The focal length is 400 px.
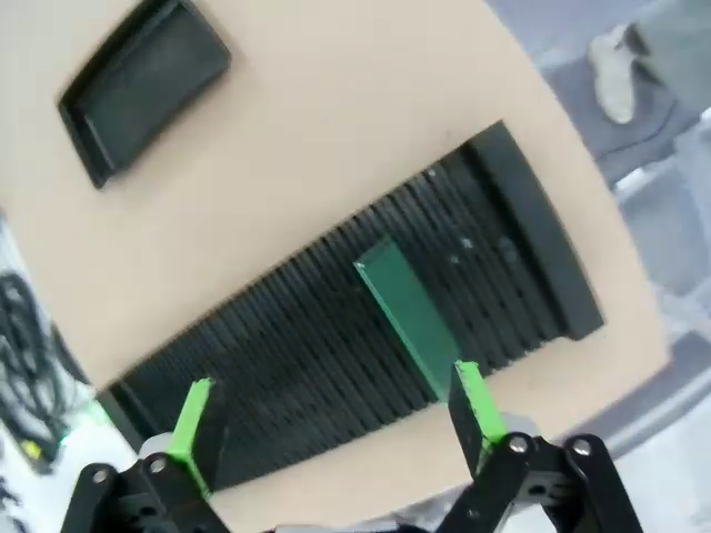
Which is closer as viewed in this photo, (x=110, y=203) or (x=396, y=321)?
(x=396, y=321)

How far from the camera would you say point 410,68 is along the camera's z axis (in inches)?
11.75

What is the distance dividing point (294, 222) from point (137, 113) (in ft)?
0.673

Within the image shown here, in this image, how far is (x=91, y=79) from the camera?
0.330 meters

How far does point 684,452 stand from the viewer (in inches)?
45.67

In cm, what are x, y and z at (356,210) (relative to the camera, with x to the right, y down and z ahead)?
(-0.1, -5.5, 33.1)

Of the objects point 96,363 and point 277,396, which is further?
point 96,363

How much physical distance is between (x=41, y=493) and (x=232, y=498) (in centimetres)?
67.6

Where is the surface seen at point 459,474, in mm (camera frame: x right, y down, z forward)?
(106, 206, 374)

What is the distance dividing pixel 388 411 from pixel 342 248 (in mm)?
149

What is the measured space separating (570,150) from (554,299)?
0.126m

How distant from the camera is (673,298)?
1.071m

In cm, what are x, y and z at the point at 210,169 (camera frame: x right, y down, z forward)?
(-13.4, -9.8, 34.3)

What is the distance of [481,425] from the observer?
10.2 cm

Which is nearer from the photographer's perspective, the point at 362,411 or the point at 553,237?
the point at 553,237

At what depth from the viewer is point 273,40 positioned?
31.0 centimetres

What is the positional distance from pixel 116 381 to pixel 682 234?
4.951ft

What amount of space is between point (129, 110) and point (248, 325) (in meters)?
0.254

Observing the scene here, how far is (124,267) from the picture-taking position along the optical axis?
38.0 cm

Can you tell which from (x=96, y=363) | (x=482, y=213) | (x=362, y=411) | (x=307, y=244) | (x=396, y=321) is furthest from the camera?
(x=96, y=363)

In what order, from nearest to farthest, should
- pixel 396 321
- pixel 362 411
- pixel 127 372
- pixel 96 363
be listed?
pixel 396 321 < pixel 362 411 < pixel 127 372 < pixel 96 363

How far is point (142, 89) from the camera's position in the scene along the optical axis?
335 millimetres

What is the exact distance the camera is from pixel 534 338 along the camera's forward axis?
0.307 metres
